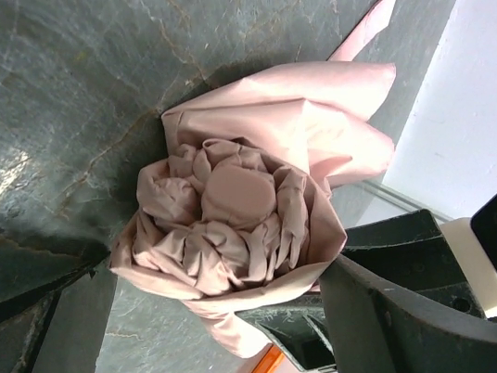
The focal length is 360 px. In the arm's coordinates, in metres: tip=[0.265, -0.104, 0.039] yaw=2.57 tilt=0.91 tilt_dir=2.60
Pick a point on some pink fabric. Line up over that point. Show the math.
Pink fabric: pixel (235, 229)
Spot straight below the gripper: (153, 222)
Offset right in the image ≈ -0.001 m
Offset up in the image ≈ 0.030 m
Image right, in the arm's axes = (cos(yaw), sin(yaw)) = (cos(2.57), sin(2.57)) = (-0.841, 0.541)
Image up, in the arm's axes = (-sin(yaw), cos(yaw)) = (-0.541, -0.841)
Move = offset right × image right + offset up × image up = -0.001 × (-0.841, 0.541) + 0.030 × (-0.541, -0.841) = (-0.015, -0.026) m
Target = tip + move = (0.265, -0.104) + (-0.015, -0.026) = (0.250, -0.130) m
Distance to move = √((-0.015)² + (-0.026)²) = 0.030 m
Lined up before the move (within 0.02 m)? 0.030 ≥ 0.02, so no
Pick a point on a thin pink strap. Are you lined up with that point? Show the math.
Thin pink strap: pixel (375, 20)
Spot straight below the gripper: (153, 222)
Offset right in the image ≈ 0.218 m
Offset up in the image ≈ 0.026 m
Image right, in the arm's axes = (cos(yaw), sin(yaw)) = (cos(2.57), sin(2.57)) = (-0.841, 0.541)
Image up, in the arm's axes = (-sin(yaw), cos(yaw)) = (-0.541, -0.841)
Move = offset right × image right + offset up × image up = 0.218 × (-0.841, 0.541) + 0.026 × (-0.541, -0.841) = (-0.197, 0.096) m
Target = tip + move = (0.265, -0.104) + (-0.197, 0.096) = (0.068, -0.008) m
Distance to move = √((-0.197)² + 0.096²) = 0.219 m
Lined up (within 0.02 m)? 0.219 ≥ 0.02, so no
